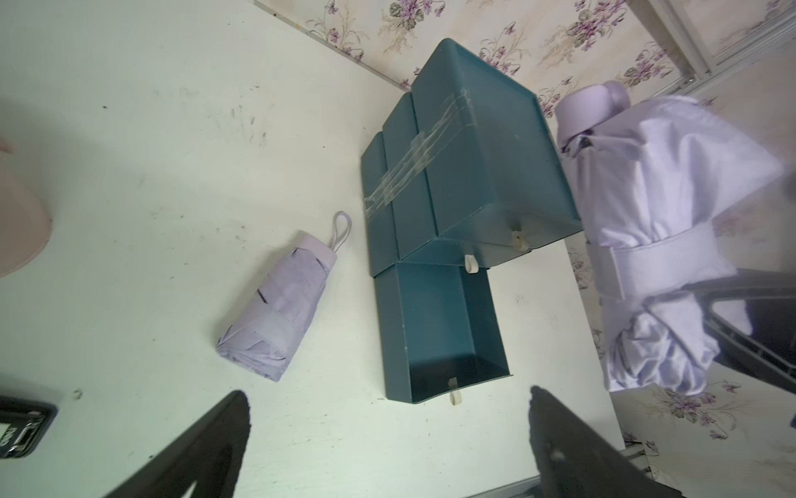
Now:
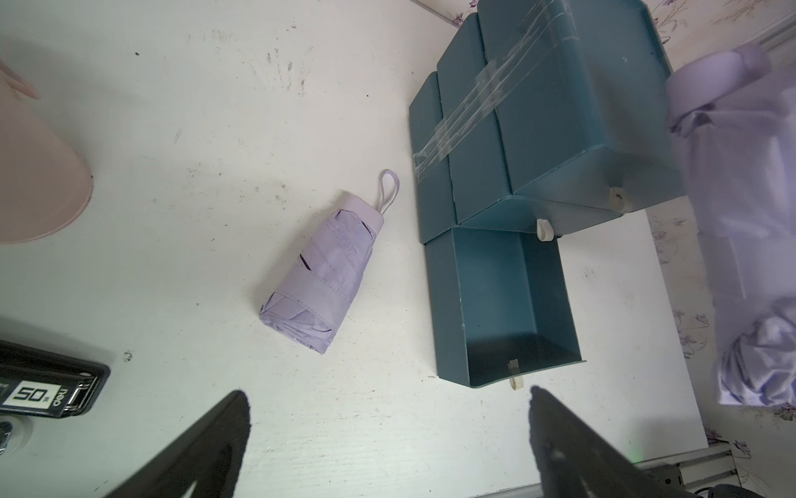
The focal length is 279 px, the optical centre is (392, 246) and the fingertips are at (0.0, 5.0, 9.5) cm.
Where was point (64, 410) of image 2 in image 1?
[10, 450]
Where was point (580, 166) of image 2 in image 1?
[486, 215]
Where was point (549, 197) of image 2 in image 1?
[469, 238]
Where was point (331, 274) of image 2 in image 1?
[287, 307]
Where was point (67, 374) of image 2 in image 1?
[16, 414]
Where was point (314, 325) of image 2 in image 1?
[269, 354]
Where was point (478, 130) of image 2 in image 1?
[413, 184]
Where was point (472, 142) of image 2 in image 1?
[409, 192]
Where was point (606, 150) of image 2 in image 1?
[501, 206]
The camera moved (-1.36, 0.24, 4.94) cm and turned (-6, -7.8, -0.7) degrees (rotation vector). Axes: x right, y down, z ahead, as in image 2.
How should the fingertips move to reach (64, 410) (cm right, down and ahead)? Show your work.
In image 1: (10, 450)
Lens distortion: small
Corrected for the turn = (10, 450) rotated by (6, 7.8, 0.7) degrees = (118, 380)
Parallax in x = 118 - 64 = 54 px
Pixels from centre = 118 - 392 = -274 px
Depth = (focal length * move right - pixels from centre * move ahead) / parallax = (279 * (-1.36) - (-274) * 4.94) / 54 = (-379.44 - (-1353.56)) / 54 = 974.12 / 54 = 18.0 cm
Right of the camera: about -21.3 cm
Down from the camera: about 10.0 cm
Offset = (right, down, depth) - fingertips = (-21.3, 10.0, 18.0) - (0.0, 5.0, 9.5) = (-21.3, 5.0, 8.5) cm
Is that point where the fingertips would close? no
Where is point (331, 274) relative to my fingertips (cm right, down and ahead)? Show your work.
In image 1: (287, 307)
Lens distortion: small
Corrected for the turn = (287, 307) rotated by (6, 7.8, 0.7) degrees = (329, 274)
Parallax in x = 329 - 331 = -2 px, too small to triangulate
Estimated depth: about 27.9 cm
Right of the camera = (x - centre x) * depth / focal length = (331 - 392) * 27.9 / 279 = -6.1 cm
Down from the camera = (y - centre y) * depth / focal length = (274 - 246) * 27.9 / 279 = 2.8 cm
Offset = (right, down, depth) - fingertips = (-6.1, 2.8, 27.9) - (0.0, 5.0, 9.5) = (-6.1, -2.2, 18.4) cm
Is that point where the fingertips would close? no
